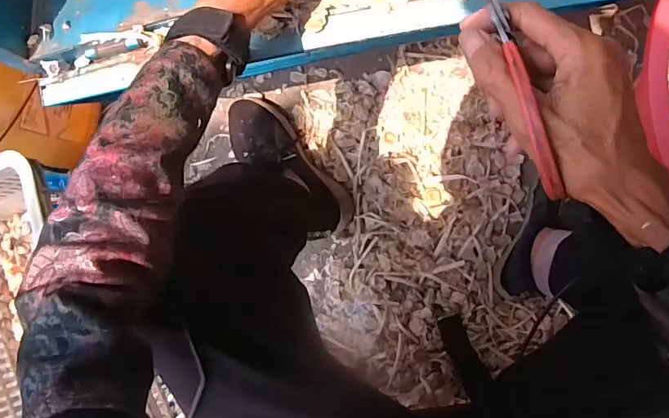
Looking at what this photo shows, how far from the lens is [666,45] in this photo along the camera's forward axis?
0.374m

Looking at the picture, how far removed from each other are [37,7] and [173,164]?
293mm

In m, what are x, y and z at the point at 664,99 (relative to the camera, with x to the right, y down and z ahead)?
(0.302, -0.084, 0.379)

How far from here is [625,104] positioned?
0.219 meters

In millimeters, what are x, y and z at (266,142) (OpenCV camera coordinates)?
(-94, -90, 686)

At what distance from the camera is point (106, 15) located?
402 millimetres

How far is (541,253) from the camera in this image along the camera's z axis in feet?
1.949

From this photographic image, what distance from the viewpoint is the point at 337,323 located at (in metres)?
0.734

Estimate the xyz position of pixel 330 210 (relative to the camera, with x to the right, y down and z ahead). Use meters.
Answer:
(-0.006, 0.002, 0.688)

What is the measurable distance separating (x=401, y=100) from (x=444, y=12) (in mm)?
344

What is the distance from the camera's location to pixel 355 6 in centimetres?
37.5

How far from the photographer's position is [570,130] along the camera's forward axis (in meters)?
0.222

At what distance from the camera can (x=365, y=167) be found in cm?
71.9

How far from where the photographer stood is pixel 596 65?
0.700ft
